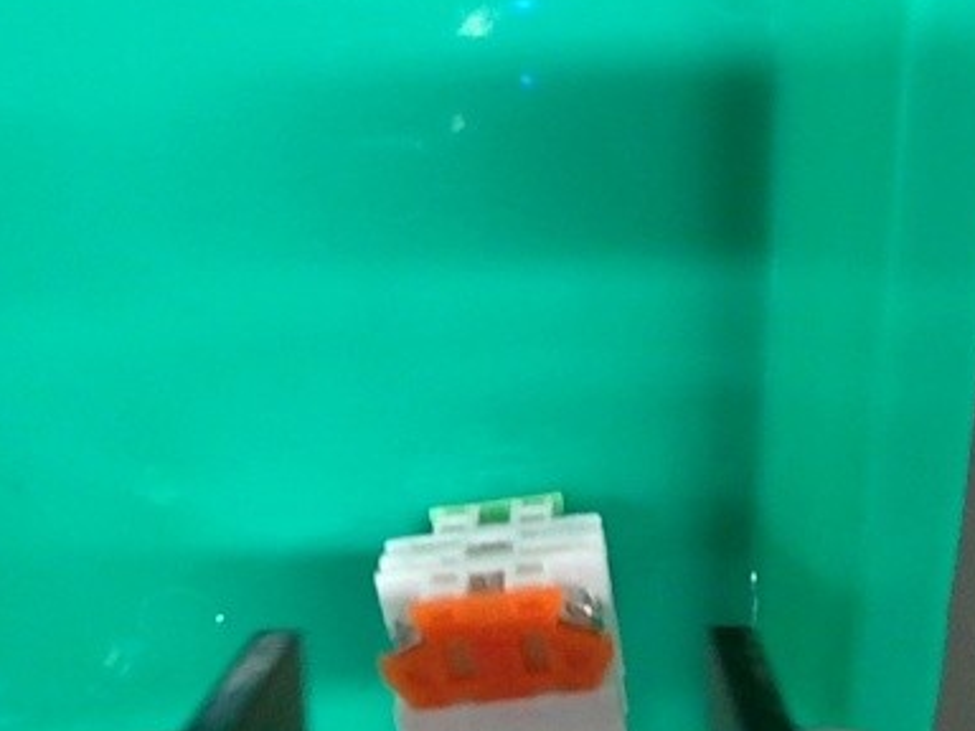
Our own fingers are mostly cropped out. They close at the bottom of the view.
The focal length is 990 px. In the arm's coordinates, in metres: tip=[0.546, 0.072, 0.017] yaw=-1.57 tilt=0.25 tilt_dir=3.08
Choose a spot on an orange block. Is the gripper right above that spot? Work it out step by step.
Orange block: at (504, 676)
Where the gripper would land: (507, 715)
Error right in the image ≈ 0.000 m
Error up in the image ≈ 0.012 m
Image right, in the arm's axes = (cos(yaw), sin(yaw)) = (cos(-1.57), sin(-1.57)) = (0.001, -1.000)
Image up, in the arm's axes = (-sin(yaw), cos(yaw)) = (1.000, 0.001)
Move = error right * image right + error up * image up = 0.000 * (0.001, -1.000) + 0.012 * (1.000, 0.001) = (0.012, 0.000) m
Goal = tip + move = (0.546, 0.072) + (0.012, 0.000) = (0.558, 0.072) m
Distance to move = sqrt(0.012^2 + 0.000^2) = 0.012 m
Lined up (within 0.02 m)? 0.012 < 0.02, so yes
